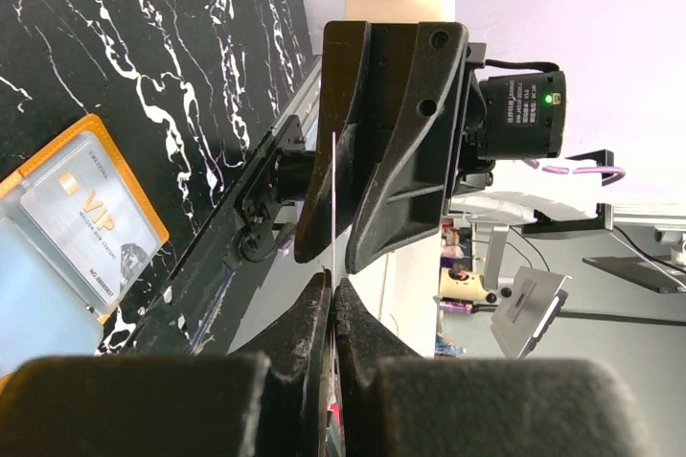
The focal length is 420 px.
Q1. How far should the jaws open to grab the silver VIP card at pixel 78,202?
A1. 6 cm

